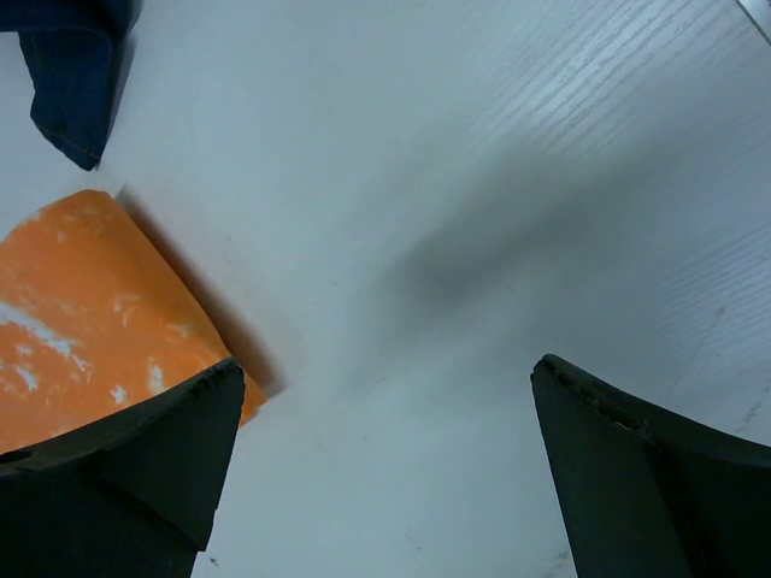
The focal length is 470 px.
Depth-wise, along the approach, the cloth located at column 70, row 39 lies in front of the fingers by 7.9 in.
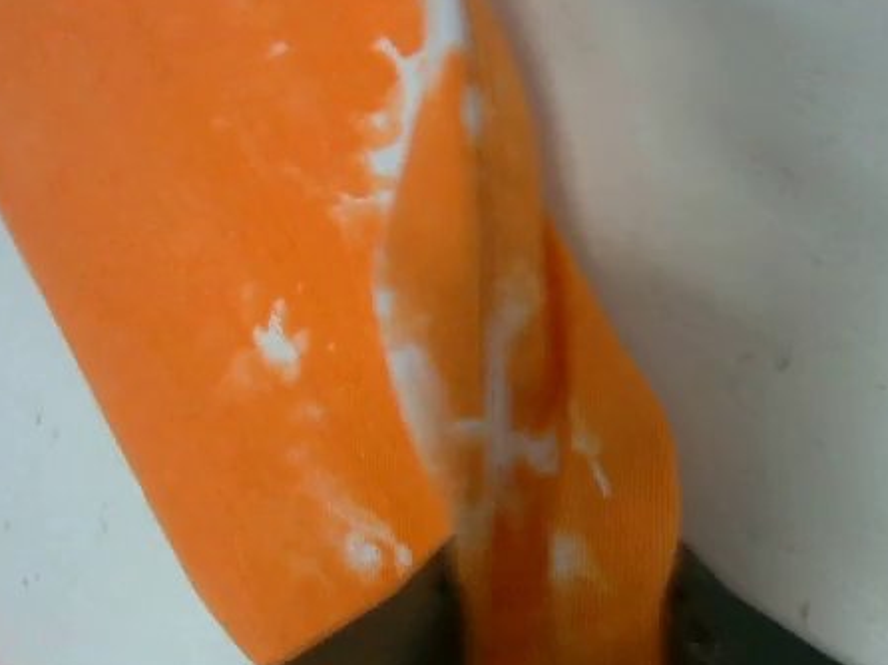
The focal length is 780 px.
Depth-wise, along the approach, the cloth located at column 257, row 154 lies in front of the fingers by 3.0 in.
